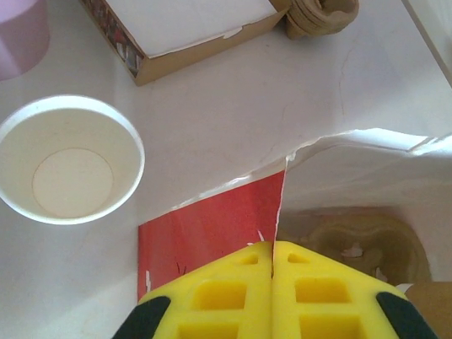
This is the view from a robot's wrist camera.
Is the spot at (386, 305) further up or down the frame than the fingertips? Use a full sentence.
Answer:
In the frame, the spot at (386, 305) appears further down.
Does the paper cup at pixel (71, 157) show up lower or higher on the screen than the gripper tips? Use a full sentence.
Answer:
In the camera image, the paper cup at pixel (71, 157) appears higher than the gripper tips.
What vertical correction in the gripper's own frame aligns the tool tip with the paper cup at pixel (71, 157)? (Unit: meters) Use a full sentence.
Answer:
For the arm to point straight at the paper cup at pixel (71, 157), its up/down shift in the gripper's frame is 0.073 meters down.
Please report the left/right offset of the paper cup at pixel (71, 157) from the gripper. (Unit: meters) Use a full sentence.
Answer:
Taken left-right from the claw, the paper cup at pixel (71, 157) is located 0.179 meters left.
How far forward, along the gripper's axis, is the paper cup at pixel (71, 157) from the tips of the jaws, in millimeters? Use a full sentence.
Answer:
The approach depth from the fingertips to the paper cup at pixel (71, 157) is about 187 millimeters.
